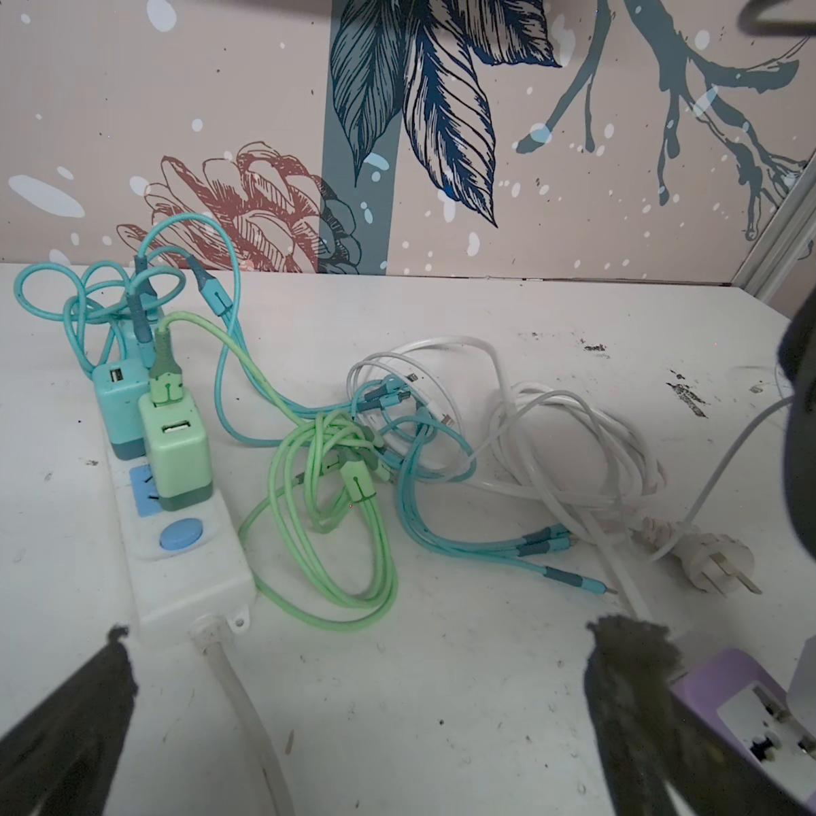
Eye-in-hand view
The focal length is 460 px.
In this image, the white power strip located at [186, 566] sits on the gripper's left.
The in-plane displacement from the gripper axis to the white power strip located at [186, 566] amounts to 77 mm to the left and 73 mm down.
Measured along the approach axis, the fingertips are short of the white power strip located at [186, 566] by 98 mm.
